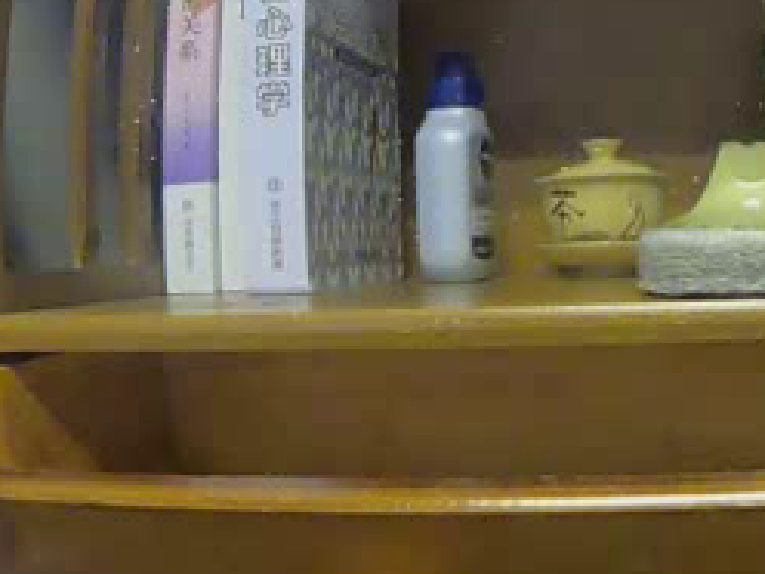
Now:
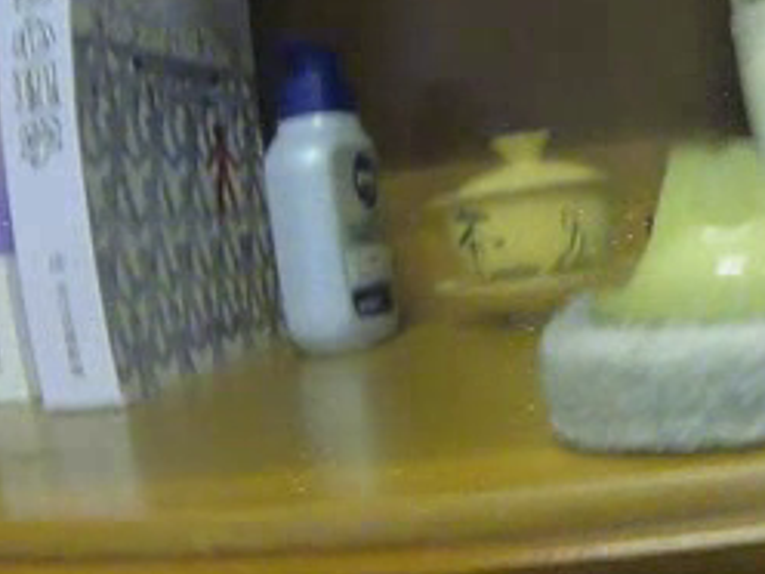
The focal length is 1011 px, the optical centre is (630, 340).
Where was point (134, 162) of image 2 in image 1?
[328, 123]
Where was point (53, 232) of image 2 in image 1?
[275, 164]
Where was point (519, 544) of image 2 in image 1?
[627, 327]
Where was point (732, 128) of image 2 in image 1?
[757, 149]
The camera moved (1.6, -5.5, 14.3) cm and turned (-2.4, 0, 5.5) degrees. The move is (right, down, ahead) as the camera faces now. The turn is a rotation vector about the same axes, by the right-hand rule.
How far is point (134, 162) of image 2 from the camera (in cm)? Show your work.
Match in image 1: (328, 123)
Lens distortion: too large to triangulate
Depth by eye ≈ 32.4 cm
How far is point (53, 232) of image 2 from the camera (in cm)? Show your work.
Match in image 1: (275, 164)
Lens distortion: too large to triangulate
Depth by eye ≈ 29.0 cm
